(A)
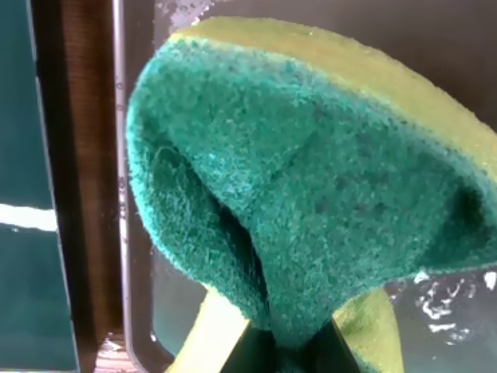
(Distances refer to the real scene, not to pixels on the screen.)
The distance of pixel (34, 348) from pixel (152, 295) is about 8.7 centimeters.
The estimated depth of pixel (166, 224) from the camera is 7.7 centimeters.
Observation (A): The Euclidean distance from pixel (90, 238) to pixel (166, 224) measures 18.3 centimeters.
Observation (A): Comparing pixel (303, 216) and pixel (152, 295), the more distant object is pixel (152, 295).
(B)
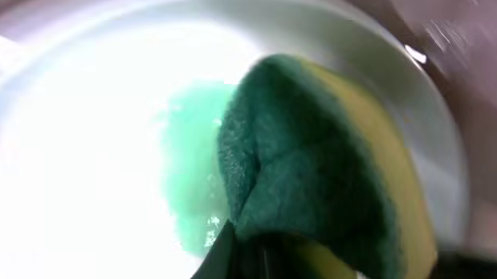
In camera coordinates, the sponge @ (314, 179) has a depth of 7.6 centimeters.
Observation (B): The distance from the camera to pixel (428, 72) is 10.8 centimeters.
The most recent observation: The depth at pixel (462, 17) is 10.3 centimeters.
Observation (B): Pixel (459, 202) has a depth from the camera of 13.6 centimeters.
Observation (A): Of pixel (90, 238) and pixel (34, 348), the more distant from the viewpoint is pixel (34, 348).
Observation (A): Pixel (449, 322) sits 26.6 centimeters from the camera.
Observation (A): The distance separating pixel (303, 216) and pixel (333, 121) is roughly 1.7 centimeters.
